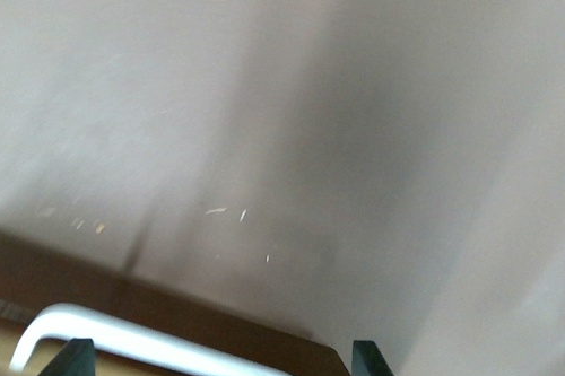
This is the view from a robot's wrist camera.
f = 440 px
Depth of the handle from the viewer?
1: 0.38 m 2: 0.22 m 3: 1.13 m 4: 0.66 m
2
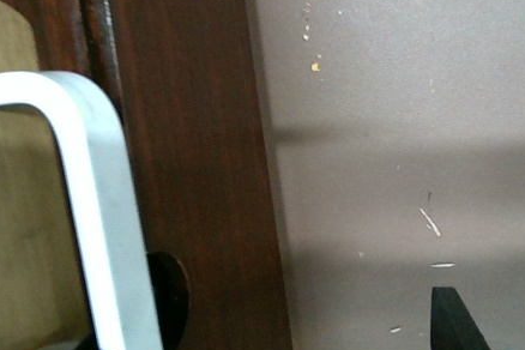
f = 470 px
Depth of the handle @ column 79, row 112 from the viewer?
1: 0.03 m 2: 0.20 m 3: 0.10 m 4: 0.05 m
3
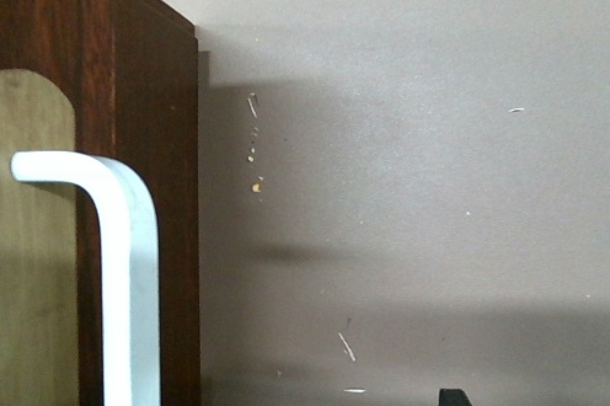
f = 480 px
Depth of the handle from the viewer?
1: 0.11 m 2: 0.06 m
1
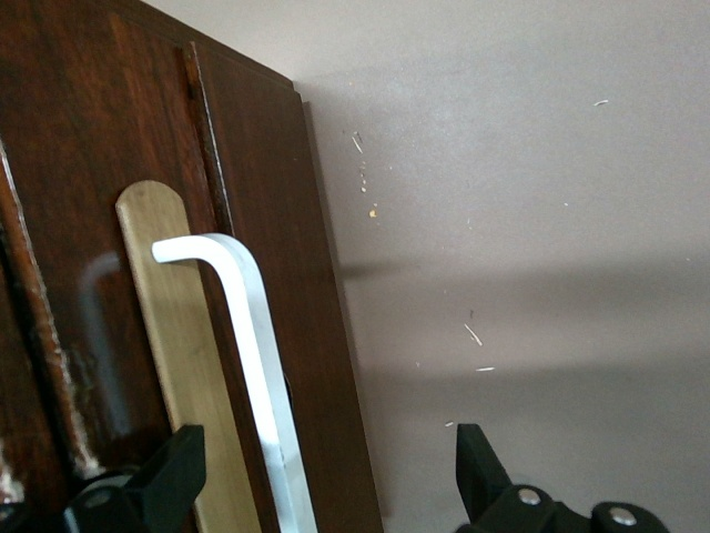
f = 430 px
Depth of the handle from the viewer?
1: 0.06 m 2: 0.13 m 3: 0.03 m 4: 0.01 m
2
